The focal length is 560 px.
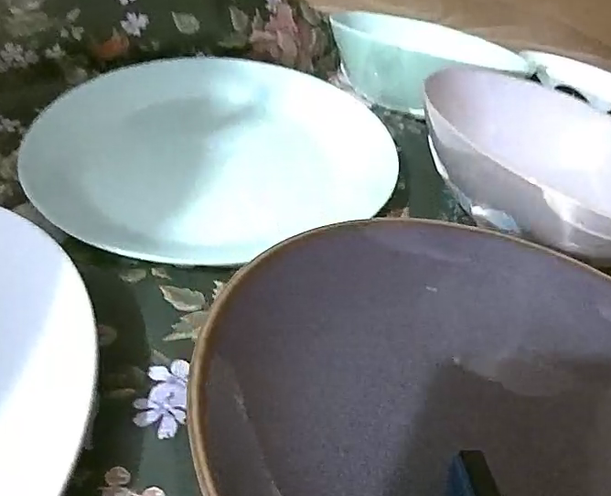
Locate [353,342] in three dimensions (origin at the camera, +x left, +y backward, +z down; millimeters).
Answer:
(-13, -148, 25)

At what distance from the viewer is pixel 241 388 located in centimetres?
12.1

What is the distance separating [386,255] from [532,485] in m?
0.083

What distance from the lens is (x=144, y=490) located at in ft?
0.458

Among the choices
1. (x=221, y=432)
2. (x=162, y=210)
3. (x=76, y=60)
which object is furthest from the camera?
(x=76, y=60)

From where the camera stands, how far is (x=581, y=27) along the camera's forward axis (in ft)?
1.505

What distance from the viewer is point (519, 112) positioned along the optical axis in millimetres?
311

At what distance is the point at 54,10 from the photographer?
26.9 centimetres

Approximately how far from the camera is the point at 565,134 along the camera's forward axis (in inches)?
12.23

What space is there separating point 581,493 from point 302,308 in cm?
9.2

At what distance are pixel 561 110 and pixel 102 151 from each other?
0.263 metres

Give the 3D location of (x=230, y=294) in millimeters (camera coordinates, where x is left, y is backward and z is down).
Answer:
(19, -142, 11)

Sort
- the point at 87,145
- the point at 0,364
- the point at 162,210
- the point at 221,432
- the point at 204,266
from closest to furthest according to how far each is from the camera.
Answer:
the point at 221,432, the point at 0,364, the point at 204,266, the point at 162,210, the point at 87,145

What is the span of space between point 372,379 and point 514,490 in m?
0.047

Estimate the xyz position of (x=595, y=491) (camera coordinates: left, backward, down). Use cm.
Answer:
(-7.9, -12.8, 6.5)

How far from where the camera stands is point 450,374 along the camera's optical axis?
0.495 ft

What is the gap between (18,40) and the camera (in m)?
0.269

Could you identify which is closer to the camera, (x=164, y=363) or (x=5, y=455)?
(x=5, y=455)

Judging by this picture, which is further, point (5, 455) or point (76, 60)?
point (76, 60)

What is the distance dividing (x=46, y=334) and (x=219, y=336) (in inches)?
2.80

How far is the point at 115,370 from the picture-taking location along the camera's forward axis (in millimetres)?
171

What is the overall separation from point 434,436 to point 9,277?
0.503ft

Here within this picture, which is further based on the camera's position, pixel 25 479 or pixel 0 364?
pixel 0 364
